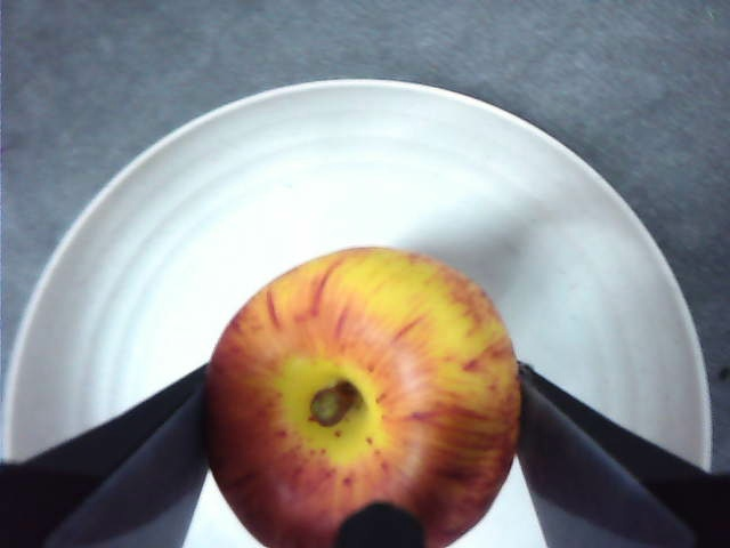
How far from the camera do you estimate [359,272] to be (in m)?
0.101

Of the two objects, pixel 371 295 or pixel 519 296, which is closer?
pixel 371 295

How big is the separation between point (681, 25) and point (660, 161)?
0.051 metres

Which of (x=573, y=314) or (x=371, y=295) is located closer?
(x=371, y=295)

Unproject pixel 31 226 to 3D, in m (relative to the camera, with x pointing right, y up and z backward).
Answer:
(-0.122, 0.016, -0.183)

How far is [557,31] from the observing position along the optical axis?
184 mm

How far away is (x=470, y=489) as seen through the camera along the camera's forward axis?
0.298ft

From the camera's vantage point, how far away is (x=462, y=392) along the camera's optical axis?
9.1 centimetres

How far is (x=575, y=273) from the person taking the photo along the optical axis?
0.167 meters

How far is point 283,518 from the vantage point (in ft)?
0.294

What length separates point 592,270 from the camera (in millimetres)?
163

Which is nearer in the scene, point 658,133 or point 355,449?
point 355,449

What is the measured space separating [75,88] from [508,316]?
0.573ft

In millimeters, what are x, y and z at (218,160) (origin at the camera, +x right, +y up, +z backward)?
(-51, 37, -168)

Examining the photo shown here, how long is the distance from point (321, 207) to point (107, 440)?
0.113 meters

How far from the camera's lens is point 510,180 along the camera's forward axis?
0.168m

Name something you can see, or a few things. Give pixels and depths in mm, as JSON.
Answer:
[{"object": "apple", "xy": [365, 389], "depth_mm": 95}, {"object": "yellow plate", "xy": [343, 171], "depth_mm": 178}]

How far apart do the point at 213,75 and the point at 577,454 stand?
0.559 feet
